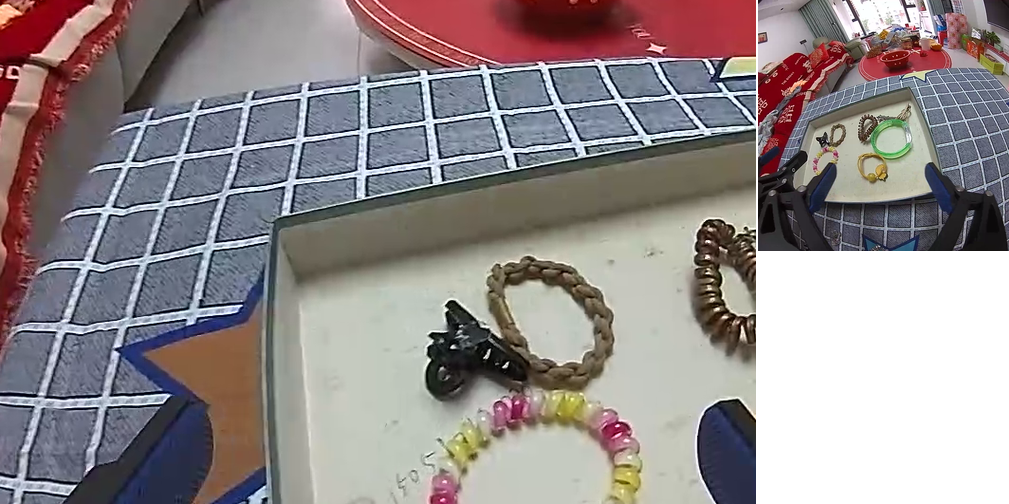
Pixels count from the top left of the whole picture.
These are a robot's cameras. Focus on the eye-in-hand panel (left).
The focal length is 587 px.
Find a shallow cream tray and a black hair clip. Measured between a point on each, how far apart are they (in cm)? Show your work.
Shallow cream tray: pixel (282, 441), depth ~ 18.0 cm
Black hair clip: pixel (463, 350), depth ~ 20.3 cm
Difference in the image plane ~ 6.6 cm
Depth difference = 20.3 - 18.0 = 2.3 cm
Straight-line distance = sqrt(difference in the image plane**2 + depth difference**2) = sqrt(6.6**2 + 2.3**2) = 7.0 cm
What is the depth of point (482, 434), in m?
0.193
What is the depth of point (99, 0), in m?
1.048
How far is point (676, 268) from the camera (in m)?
0.242
